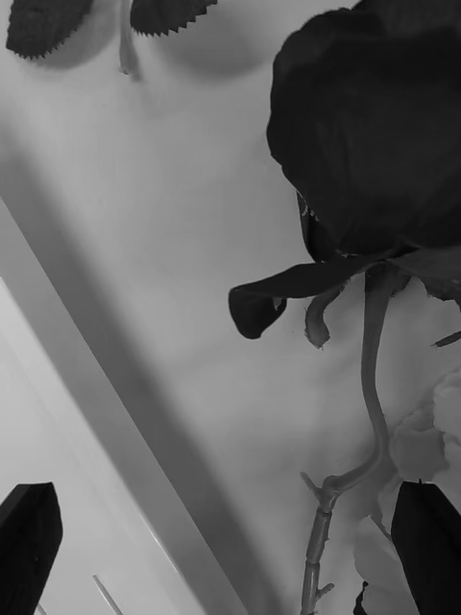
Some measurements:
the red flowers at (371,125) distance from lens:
3.3 in
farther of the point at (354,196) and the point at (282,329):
The point at (282,329)
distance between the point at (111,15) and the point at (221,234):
3.6 in
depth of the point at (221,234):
6.1 in
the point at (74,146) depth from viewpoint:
6.2 in
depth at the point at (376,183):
3.5 in
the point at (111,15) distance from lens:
5.5 in
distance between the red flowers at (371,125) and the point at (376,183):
0.5 in
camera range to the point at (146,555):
5.9 in
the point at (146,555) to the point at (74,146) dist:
6.7 in
